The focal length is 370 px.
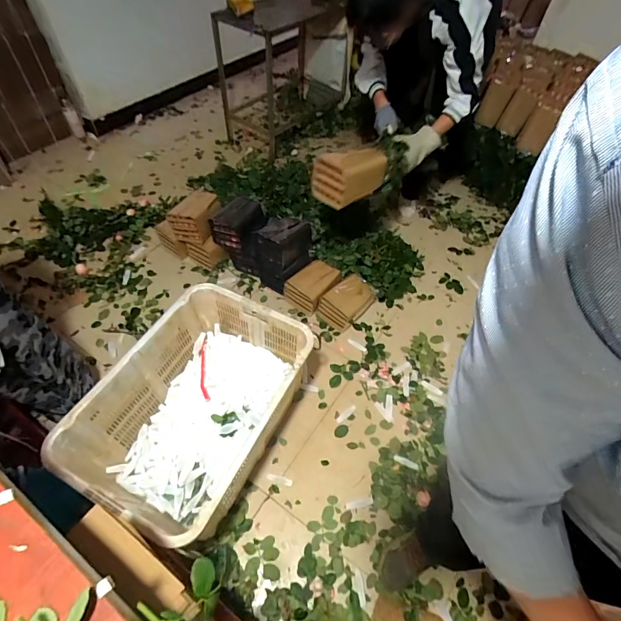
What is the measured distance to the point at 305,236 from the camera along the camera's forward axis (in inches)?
68.55

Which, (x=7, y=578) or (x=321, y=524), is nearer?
(x=7, y=578)

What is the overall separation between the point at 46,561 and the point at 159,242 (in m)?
1.712

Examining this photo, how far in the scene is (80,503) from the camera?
99.0 centimetres

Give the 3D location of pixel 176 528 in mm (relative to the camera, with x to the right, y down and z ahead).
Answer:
(-398, 647, 1076)

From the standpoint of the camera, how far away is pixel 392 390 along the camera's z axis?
144.0 cm

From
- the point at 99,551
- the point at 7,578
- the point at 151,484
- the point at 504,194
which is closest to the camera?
the point at 7,578

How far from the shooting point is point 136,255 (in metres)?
1.900

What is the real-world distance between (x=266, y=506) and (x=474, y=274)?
1.439 metres

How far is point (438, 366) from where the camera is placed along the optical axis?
4.985 ft

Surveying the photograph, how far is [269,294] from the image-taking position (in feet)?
5.723

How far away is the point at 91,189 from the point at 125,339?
1215 mm

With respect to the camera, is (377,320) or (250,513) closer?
(250,513)

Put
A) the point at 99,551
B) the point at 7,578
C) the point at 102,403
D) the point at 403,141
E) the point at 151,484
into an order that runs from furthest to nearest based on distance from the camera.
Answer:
the point at 403,141, the point at 151,484, the point at 102,403, the point at 99,551, the point at 7,578

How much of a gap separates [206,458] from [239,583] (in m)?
0.365

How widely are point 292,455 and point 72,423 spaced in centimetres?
67.6

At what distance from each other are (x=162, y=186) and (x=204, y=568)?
232.0 cm

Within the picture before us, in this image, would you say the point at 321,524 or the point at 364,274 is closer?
the point at 321,524

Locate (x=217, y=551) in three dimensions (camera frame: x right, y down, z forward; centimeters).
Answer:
(-27.6, 71.5, 107.6)

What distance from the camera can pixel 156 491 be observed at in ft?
3.817

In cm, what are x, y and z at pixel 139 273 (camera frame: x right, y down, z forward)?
(-84.0, -18.3, 181.2)

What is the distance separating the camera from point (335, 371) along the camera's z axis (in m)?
1.498

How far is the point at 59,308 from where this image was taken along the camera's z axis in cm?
166.4
